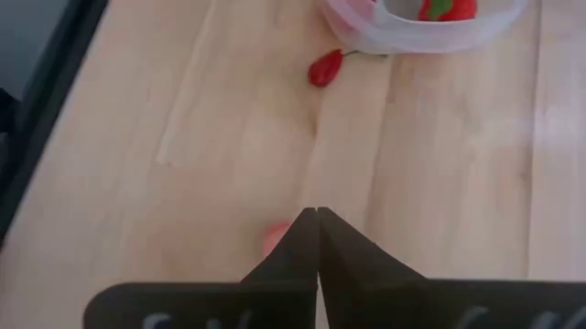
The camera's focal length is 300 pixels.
Find the distance between the red pepper at (x=326, y=68) and the camera. (Unit: centimetres) Round it.
The depth is 20 centimeters.
Depth to the surface at (x=484, y=262), please. (Unit: centimetres) Round it.
The depth is 21 centimeters.
Which is nearer to us in this shot, the surface at (x=355, y=217) or the surface at (x=575, y=122)?
Closer: the surface at (x=355, y=217)
distance camera the surface at (x=17, y=136)
(Unit: centimetres) Round it.
Maybe 16 centimeters.
How far from the red pepper at (x=326, y=68) is the surface at (x=261, y=212)? (Unit: centimetres) Round it.
Somewhere around 10 centimeters.
From where this photo was taken, how far away is the surface at (x=37, y=77)? (Unit: centimetres) Round it.
The depth is 16 centimeters.
distance from camera to the surface at (x=261, y=212)? (Unit: centimetres) Round it.
Around 18 centimeters.
how far apart the surface at (x=37, y=77) and the surface at (x=17, y=136)
(Unit: centimetres) Round it.
They're about 3 centimeters apart.
